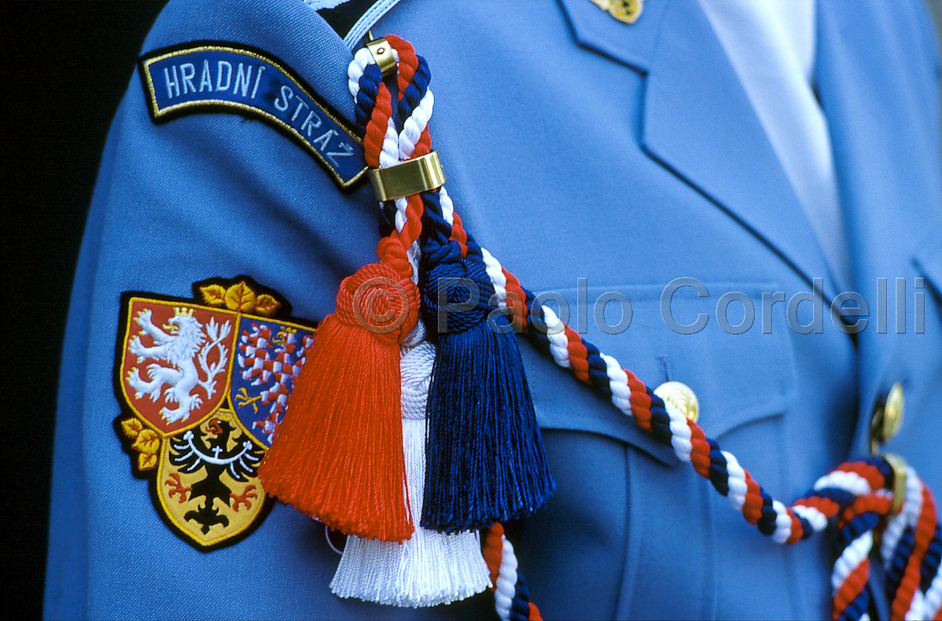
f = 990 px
The physical width of the white tassel seen at (424, 551) comes out to 2 inches.
Along its longest axis, the red heraldic shield seen at (205, 401) measures 4 inches.
Based on the photo, the length of the red tassel seen at (350, 413) is estimated at 4 inches.
